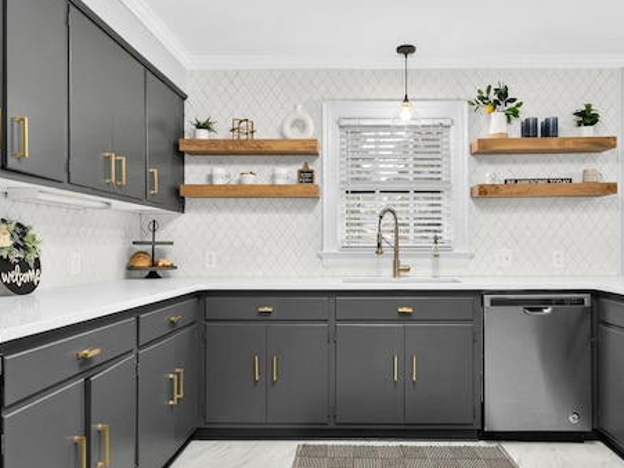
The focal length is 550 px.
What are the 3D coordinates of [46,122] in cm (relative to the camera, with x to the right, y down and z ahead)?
(-101, -42, 218)

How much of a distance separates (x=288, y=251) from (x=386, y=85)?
137 cm

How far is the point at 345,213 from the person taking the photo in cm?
392

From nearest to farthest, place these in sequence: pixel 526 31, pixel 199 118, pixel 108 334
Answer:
pixel 108 334 → pixel 526 31 → pixel 199 118

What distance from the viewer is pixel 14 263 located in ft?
7.98

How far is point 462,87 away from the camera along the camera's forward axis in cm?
386

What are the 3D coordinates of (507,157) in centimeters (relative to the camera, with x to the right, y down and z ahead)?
(138, -54, 381)

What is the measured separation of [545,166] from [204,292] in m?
2.49

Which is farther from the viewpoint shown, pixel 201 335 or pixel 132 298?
pixel 201 335

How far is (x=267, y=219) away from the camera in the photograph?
3939 millimetres

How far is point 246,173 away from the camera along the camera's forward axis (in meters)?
3.86

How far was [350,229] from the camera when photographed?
154 inches

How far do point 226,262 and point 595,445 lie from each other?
265 cm

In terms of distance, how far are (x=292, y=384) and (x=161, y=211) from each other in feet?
4.85

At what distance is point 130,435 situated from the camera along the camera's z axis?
2333mm

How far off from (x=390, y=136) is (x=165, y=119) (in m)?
1.53

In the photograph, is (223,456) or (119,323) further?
(223,456)

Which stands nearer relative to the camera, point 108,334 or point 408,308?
point 108,334

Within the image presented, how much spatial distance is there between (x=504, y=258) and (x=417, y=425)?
4.49ft

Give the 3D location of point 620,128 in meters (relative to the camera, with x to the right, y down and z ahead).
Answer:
(2.18, -0.75, 3.75)

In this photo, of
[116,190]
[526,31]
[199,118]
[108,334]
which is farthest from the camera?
[199,118]

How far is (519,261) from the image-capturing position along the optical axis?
3.78m

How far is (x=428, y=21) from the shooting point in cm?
325
